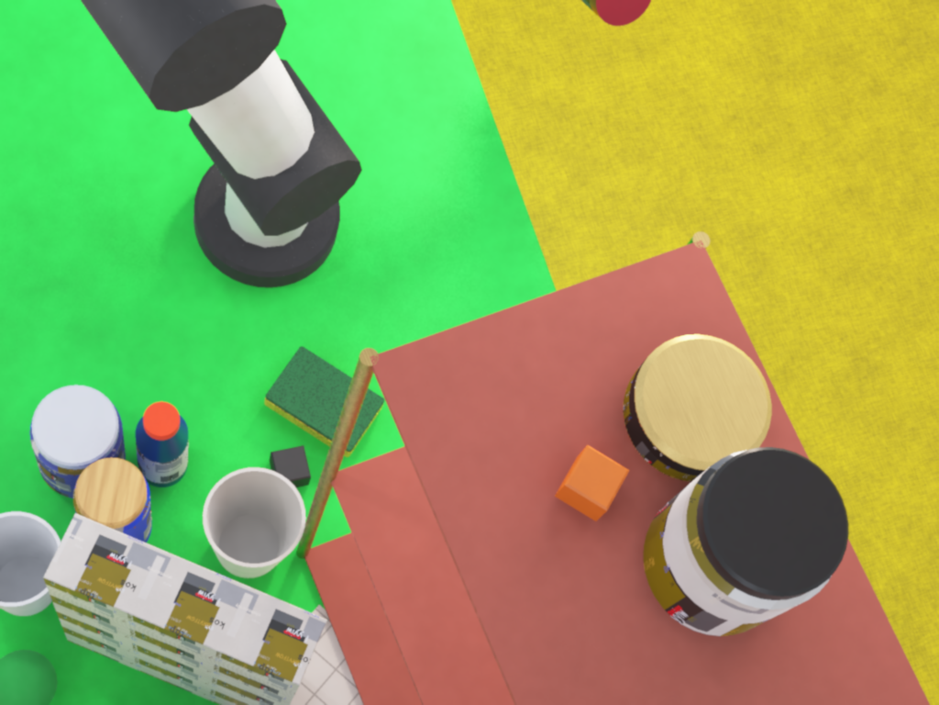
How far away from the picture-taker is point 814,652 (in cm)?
94.6

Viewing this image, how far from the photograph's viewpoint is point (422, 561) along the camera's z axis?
120.2 cm

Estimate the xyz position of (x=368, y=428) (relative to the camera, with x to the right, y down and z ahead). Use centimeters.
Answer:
(-9.6, 7.2, 151.4)

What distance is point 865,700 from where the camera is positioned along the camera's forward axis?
941mm

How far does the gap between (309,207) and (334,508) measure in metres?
0.283

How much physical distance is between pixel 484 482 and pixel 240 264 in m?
0.633

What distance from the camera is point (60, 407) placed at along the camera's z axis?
1364 mm

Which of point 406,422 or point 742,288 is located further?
point 742,288

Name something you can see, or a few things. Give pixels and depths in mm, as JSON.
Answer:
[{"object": "can", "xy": [695, 405], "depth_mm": 947}, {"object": "bottle", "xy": [162, 445], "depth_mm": 1360}]

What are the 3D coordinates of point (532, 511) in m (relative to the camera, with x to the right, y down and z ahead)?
(0.037, 0.094, 0.945)

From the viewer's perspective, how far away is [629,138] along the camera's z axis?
237.6cm

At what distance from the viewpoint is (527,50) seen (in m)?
2.396

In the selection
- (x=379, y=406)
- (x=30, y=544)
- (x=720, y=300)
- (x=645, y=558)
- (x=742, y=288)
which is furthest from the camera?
(x=742, y=288)

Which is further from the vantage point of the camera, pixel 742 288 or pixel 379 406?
pixel 742 288

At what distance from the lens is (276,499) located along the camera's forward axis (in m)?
1.418

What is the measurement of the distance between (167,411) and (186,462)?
4.43 inches

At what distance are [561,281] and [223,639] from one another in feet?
3.961

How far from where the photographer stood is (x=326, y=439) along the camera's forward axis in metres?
1.491
